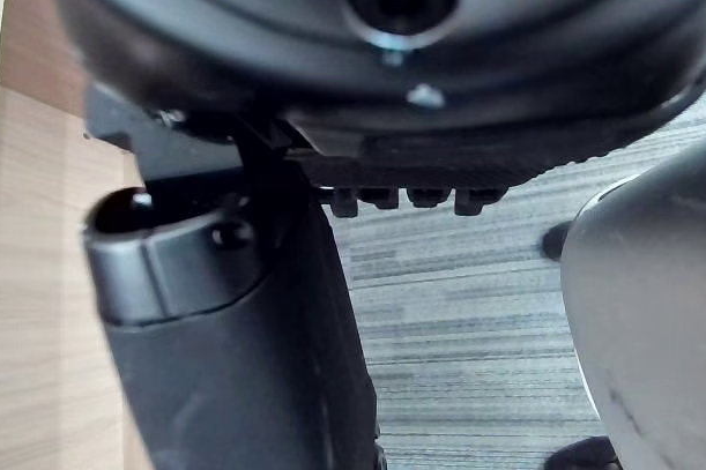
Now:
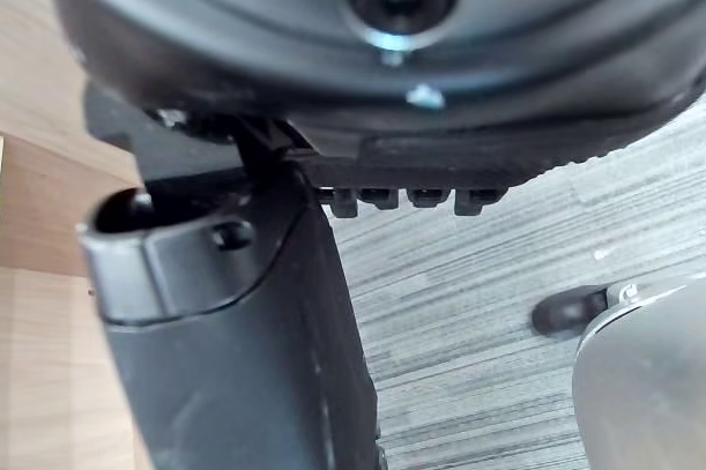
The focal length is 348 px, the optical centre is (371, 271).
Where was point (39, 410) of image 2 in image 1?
[27, 243]
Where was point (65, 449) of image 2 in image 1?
[52, 289]
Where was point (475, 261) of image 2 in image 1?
hidden
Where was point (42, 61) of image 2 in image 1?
out of view
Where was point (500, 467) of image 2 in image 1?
[480, 369]
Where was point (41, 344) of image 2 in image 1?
[31, 175]
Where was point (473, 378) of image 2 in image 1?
[472, 288]
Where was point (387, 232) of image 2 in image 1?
hidden
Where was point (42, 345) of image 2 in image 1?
[32, 176]
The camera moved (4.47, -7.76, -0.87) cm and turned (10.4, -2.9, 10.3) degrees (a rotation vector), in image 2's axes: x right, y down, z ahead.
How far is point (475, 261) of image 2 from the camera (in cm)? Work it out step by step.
Same point in image 1: hidden, so can't triangulate
Depth by eye ≈ 61.3 cm
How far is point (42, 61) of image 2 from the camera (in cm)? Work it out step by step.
Same point in image 1: out of view, so can't triangulate
Depth by eye ≈ 34.4 cm
